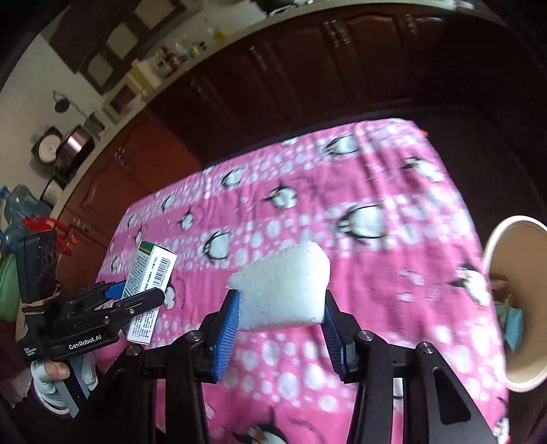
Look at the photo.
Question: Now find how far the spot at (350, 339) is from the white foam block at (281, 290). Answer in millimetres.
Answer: Roughly 46 mm in a straight line.

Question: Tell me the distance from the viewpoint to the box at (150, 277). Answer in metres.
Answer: The camera is 0.184 m from the box at (150, 277).

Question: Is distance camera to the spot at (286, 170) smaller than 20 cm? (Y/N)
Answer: N.

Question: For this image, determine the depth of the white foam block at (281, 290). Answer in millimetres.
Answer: I'd estimate 109 mm.

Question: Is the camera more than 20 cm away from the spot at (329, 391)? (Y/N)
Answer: N.

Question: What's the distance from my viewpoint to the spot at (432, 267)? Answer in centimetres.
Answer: It's 14.6 cm away.

